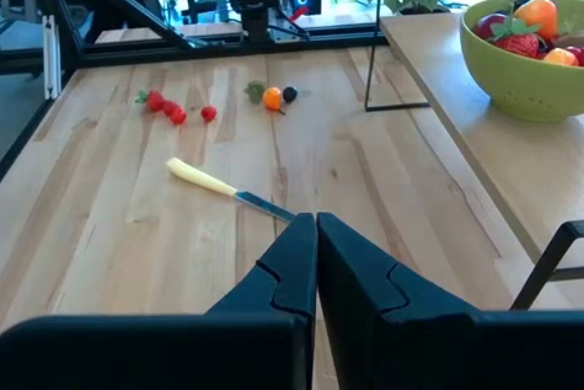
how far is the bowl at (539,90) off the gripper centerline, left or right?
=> right: 0.175 m
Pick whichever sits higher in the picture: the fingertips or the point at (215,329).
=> the fingertips
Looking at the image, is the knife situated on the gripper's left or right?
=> left
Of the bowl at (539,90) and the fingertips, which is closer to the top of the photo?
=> the bowl at (539,90)
